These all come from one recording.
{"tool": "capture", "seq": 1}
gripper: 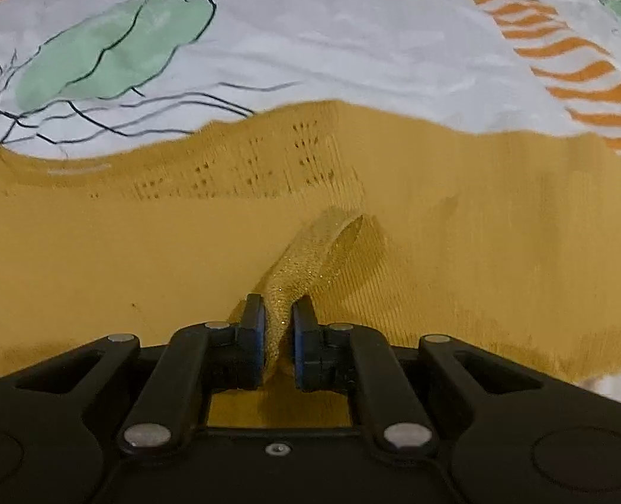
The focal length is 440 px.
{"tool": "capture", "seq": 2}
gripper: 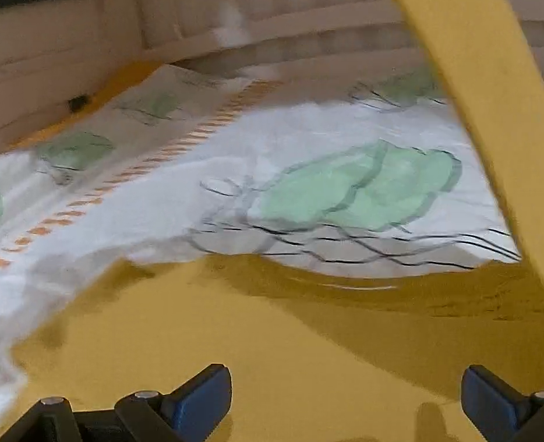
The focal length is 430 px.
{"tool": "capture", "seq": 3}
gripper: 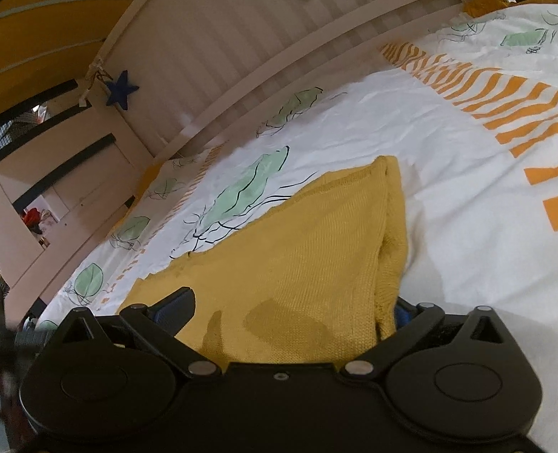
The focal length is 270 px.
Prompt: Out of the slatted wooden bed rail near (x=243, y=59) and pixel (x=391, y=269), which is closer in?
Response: pixel (x=391, y=269)

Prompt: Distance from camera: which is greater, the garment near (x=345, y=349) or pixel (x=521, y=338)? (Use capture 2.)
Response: garment near (x=345, y=349)

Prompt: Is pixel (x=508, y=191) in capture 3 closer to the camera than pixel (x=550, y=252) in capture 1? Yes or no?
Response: Yes

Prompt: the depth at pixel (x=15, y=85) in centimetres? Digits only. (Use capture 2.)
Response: 105.4

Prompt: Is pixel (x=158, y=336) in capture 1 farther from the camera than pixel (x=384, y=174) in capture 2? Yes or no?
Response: No

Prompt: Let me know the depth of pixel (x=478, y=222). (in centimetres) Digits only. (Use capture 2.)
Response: 32.2

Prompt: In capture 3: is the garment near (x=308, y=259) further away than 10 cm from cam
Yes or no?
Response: Yes

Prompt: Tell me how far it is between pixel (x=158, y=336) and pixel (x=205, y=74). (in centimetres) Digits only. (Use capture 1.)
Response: 21.4

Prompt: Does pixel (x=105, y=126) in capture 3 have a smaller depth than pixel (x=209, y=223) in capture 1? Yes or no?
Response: No

